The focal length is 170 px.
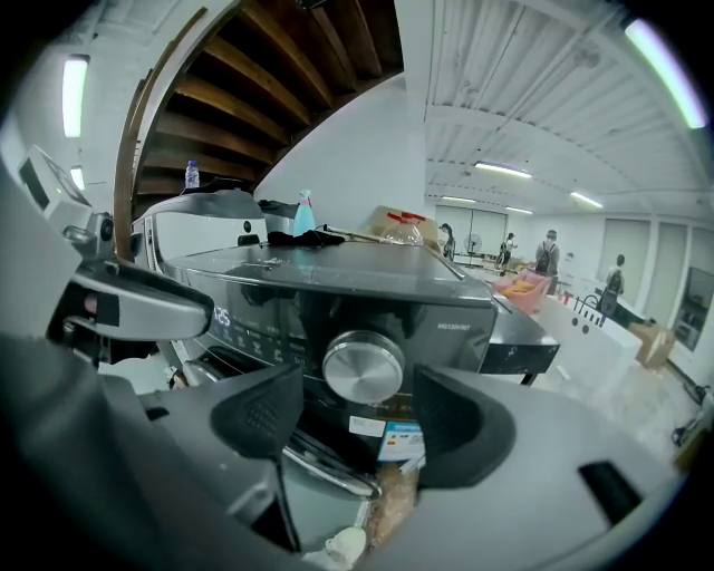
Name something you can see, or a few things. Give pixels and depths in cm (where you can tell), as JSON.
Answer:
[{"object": "dial", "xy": [363, 365], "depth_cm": 11.5}, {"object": "washing machine", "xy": [334, 274], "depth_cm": 16.5}, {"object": "sticker", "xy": [401, 441]}]

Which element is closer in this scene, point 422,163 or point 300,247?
point 300,247

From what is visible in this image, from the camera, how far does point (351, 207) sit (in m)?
1.515

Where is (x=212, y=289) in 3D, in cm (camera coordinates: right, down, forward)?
(-17.3, 1.1, 16.5)

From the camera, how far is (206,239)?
0.472m

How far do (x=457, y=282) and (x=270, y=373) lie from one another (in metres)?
0.166

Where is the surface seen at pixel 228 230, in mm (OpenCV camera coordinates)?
(-502, -196, 547)

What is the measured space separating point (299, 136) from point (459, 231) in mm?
6158

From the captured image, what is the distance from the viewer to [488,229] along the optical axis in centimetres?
518.1

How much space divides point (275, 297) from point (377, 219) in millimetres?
1422

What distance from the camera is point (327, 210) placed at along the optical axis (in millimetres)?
1557

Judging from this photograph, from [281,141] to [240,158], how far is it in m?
0.428

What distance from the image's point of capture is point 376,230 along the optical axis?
1315mm

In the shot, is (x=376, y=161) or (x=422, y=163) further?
(x=422, y=163)

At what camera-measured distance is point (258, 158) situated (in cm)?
126.4

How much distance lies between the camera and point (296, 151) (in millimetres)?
1385

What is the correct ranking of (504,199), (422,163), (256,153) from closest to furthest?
(256,153) → (422,163) → (504,199)

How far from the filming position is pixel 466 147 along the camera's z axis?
226.9cm
